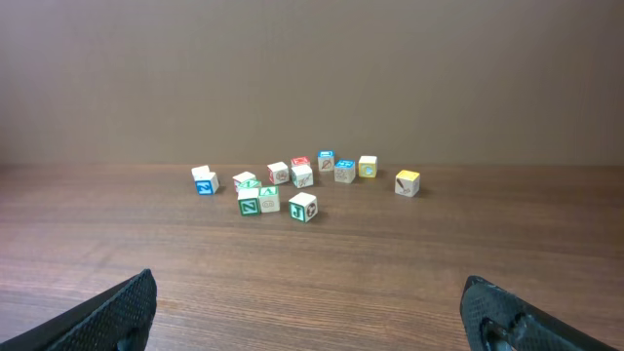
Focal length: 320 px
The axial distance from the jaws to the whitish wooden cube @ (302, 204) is 0.325 metres.
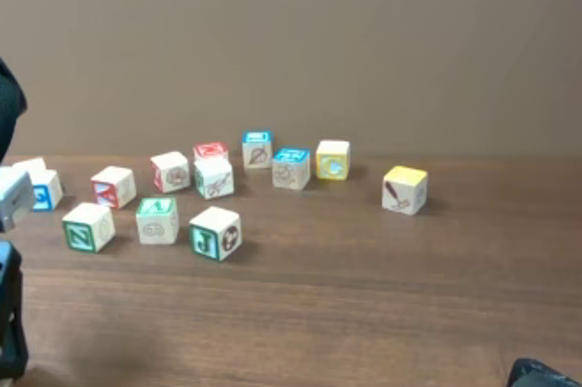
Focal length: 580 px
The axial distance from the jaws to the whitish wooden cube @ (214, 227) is 0.327 metres.
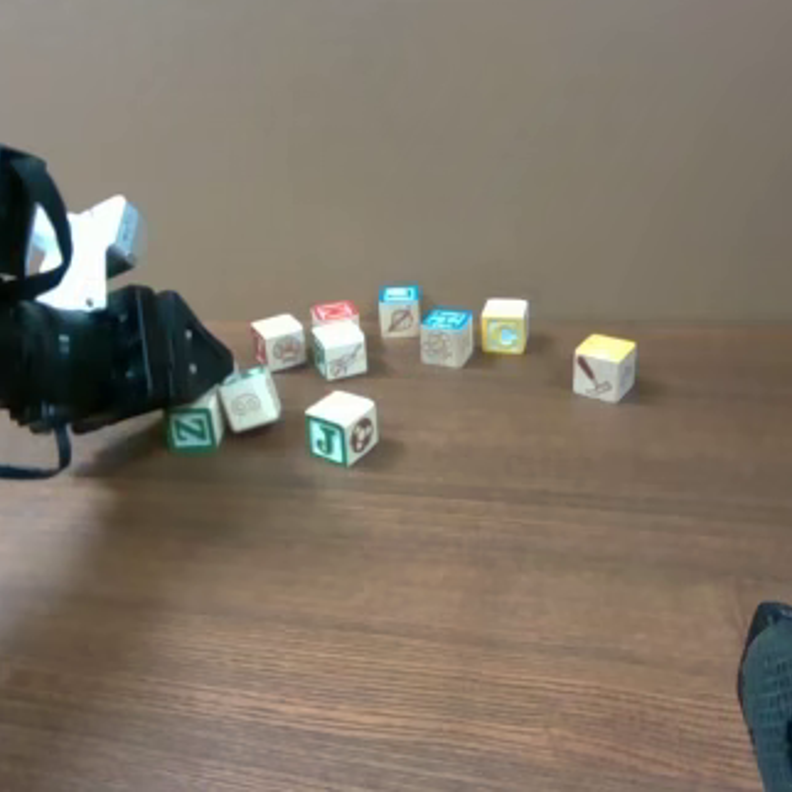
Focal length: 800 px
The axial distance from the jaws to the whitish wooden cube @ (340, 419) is 0.327 metres.
